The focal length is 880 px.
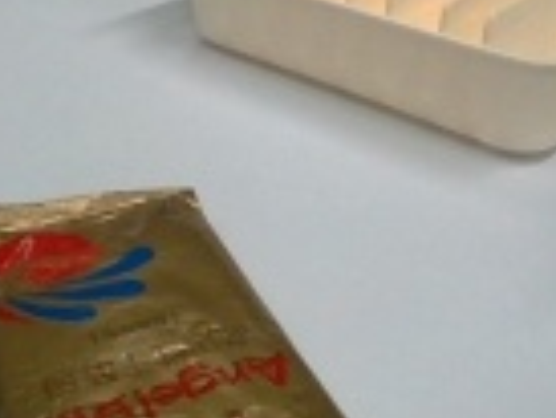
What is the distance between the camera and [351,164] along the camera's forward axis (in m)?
0.38

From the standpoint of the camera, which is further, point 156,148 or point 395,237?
point 156,148

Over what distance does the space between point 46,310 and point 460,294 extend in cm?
14.1

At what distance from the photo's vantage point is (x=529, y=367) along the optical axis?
0.925 feet

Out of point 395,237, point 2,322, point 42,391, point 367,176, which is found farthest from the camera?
point 367,176

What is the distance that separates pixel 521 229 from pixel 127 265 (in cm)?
15.9

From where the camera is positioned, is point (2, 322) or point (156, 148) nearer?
point (2, 322)

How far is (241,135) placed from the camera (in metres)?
0.40

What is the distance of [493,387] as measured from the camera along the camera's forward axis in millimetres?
274

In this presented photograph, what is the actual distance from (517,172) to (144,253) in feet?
0.59

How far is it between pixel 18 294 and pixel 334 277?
0.11m

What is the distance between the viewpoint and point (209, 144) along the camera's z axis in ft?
1.29

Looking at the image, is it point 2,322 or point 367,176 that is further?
point 367,176

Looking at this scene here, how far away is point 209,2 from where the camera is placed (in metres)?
0.46

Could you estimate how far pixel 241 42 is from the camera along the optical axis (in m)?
0.46

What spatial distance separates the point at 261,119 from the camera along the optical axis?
415mm

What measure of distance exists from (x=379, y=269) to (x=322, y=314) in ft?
0.11

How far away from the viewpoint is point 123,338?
9.73 inches

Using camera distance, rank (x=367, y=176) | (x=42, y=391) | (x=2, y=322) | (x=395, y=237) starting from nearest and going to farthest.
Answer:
1. (x=42, y=391)
2. (x=2, y=322)
3. (x=395, y=237)
4. (x=367, y=176)

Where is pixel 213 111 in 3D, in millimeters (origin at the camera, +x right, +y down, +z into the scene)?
(-31, -47, 421)

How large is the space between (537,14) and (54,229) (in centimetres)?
24.3

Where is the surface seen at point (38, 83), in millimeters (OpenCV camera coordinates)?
(-120, -64, 440)

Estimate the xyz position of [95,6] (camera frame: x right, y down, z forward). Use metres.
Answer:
(-0.112, -0.125, 0.533)
